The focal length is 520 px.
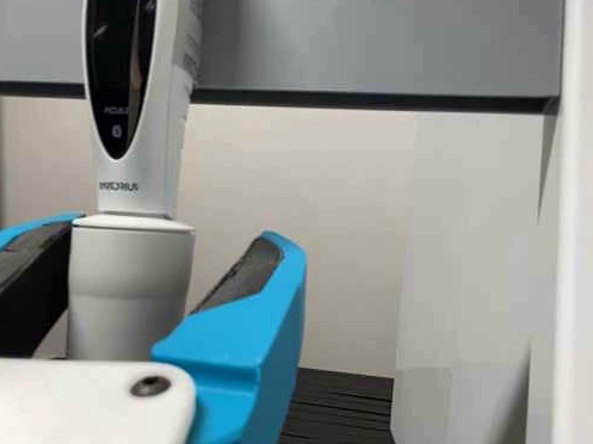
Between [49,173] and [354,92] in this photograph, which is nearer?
[354,92]

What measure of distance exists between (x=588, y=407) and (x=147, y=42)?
0.165 metres

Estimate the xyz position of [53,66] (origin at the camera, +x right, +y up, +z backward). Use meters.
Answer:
(-0.097, 0.062, -0.211)

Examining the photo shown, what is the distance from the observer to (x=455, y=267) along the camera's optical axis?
1.162 feet

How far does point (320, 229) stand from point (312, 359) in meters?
0.227

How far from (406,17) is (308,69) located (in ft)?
0.126

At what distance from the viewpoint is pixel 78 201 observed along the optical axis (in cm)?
105.0

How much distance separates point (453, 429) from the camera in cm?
34.6

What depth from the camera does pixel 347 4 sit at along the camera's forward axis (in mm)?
184

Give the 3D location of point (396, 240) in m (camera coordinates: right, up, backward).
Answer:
(0.169, -0.031, -0.870)

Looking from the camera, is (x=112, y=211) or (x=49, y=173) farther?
(x=49, y=173)

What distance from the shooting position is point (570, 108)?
0.508 ft

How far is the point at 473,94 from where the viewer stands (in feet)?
0.558

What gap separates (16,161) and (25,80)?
96.6 centimetres

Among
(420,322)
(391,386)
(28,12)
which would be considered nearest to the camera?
(28,12)

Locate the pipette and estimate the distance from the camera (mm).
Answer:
(133, 66), 161 mm

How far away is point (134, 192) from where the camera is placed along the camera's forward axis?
6.45 inches

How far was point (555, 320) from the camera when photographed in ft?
0.498
